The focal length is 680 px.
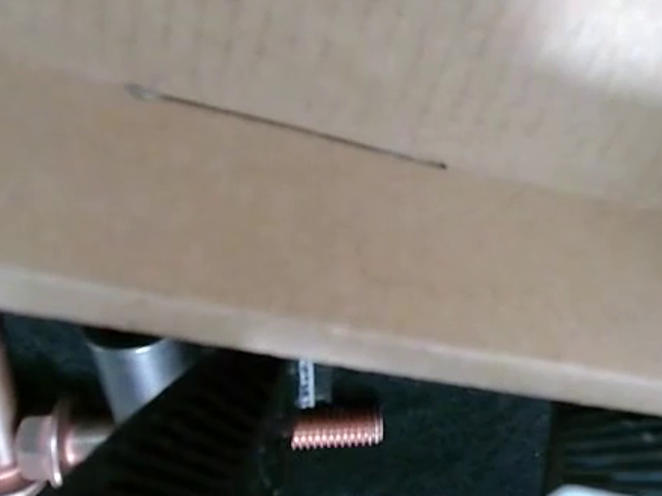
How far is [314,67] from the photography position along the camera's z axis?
0.333ft

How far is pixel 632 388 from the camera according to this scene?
0.089m

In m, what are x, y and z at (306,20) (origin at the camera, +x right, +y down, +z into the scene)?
(-0.003, -0.033, 0.097)

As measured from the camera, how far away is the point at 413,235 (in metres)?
0.099

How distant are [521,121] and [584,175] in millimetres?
15

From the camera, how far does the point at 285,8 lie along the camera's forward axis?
9.7cm

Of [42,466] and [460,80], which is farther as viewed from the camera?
[42,466]

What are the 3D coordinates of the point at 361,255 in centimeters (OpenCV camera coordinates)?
(0.4, 0.1, 9.4)

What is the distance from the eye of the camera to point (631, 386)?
0.089 m

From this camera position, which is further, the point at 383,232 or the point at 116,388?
the point at 116,388

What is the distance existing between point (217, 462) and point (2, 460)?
90mm

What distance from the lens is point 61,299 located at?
85 mm

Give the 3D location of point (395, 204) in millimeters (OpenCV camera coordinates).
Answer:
(10, -7, 102)

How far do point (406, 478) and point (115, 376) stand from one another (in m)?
0.067

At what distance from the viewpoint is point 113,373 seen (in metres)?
0.131

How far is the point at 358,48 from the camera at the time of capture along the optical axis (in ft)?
0.325

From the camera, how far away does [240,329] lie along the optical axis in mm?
86

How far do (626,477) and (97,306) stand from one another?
6.9cm

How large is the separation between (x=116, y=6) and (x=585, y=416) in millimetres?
88

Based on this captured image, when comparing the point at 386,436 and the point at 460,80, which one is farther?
the point at 386,436
